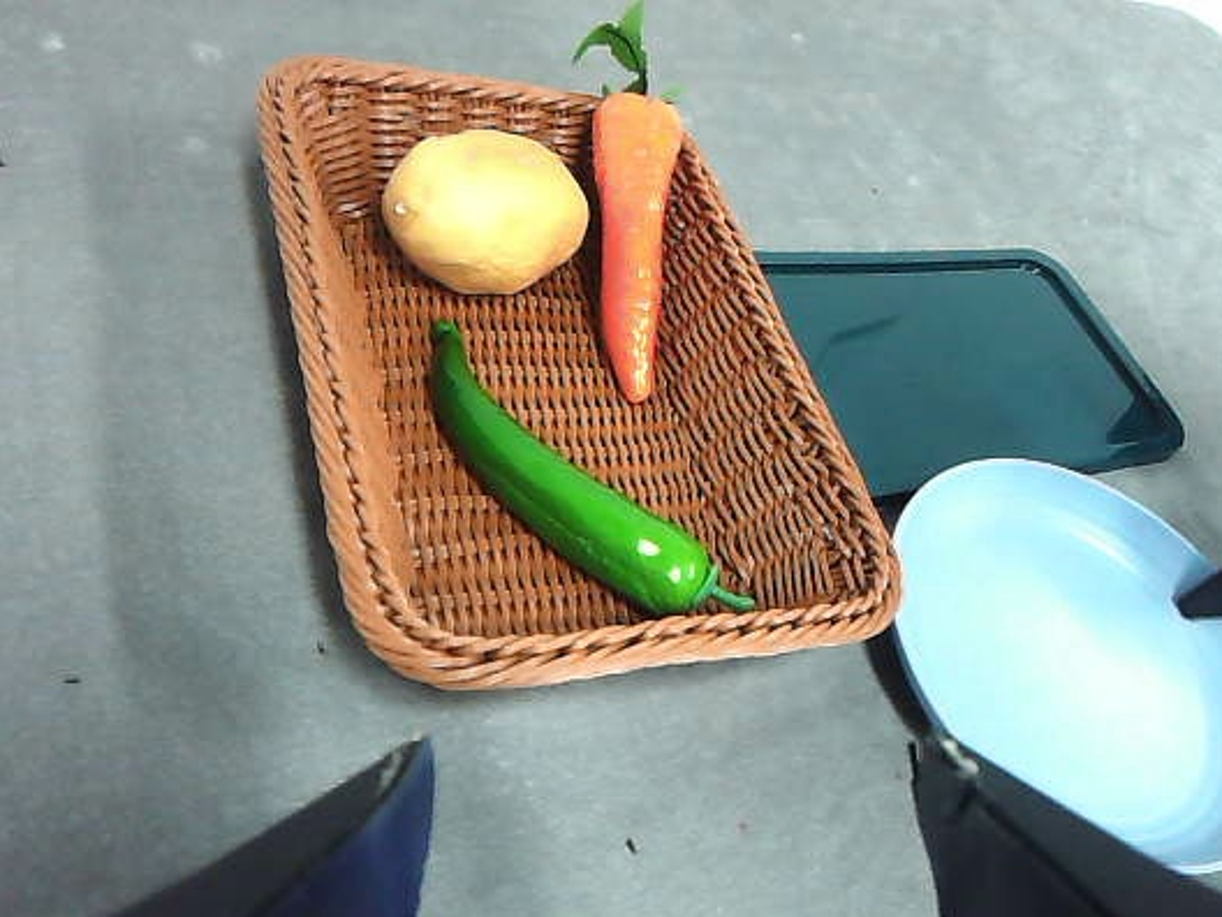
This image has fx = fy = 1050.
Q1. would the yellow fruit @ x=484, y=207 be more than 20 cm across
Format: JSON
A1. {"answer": false}

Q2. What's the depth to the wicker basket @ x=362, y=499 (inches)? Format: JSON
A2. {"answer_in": 12.9}

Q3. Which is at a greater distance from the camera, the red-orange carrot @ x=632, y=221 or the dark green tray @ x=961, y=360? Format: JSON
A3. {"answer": "dark green tray"}

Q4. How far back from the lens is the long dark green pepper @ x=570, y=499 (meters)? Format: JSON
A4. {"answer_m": 0.372}

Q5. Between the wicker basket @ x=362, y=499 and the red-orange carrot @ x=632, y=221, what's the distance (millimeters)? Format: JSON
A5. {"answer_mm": 190}

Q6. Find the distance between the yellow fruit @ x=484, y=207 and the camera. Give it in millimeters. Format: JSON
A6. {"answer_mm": 407}

